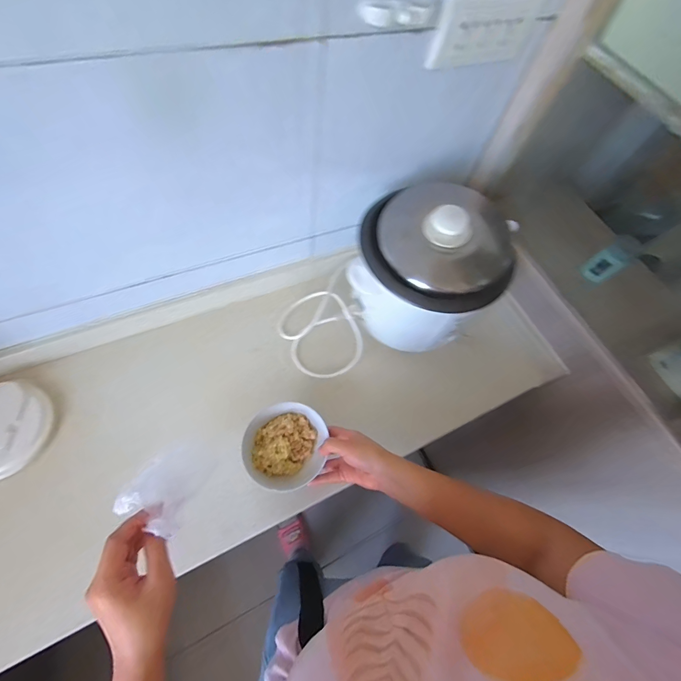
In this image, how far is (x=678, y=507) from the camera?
539 mm

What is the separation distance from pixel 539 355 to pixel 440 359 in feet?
0.64

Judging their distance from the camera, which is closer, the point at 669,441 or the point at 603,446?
the point at 669,441

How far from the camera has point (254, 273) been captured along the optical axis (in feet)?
2.09

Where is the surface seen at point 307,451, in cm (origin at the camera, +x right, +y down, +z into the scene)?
(-5.0, 16.9, 52.1)

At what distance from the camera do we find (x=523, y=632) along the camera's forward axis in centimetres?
22.0

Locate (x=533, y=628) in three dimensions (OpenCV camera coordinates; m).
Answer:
(0.125, 0.186, 0.221)

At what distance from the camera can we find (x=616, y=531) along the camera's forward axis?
25.40 inches

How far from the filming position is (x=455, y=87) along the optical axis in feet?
1.65

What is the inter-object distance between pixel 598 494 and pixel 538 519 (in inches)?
15.87

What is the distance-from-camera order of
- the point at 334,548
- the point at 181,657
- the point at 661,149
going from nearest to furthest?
the point at 661,149 → the point at 181,657 → the point at 334,548

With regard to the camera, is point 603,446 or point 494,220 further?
point 603,446

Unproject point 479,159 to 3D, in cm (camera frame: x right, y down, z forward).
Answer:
(25.1, -32.8, 61.2)

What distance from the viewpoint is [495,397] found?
72.3 cm

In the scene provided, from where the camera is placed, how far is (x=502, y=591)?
24.6 cm

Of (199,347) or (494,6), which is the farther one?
(199,347)

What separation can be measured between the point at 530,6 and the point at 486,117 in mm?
139

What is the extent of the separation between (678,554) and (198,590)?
1116 mm

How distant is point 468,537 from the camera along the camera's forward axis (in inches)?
15.79

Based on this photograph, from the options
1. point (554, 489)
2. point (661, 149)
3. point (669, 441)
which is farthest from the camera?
point (554, 489)

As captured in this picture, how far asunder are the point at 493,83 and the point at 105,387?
2.603 feet

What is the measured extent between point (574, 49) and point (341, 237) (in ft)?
1.36

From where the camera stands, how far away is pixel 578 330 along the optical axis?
0.58 meters
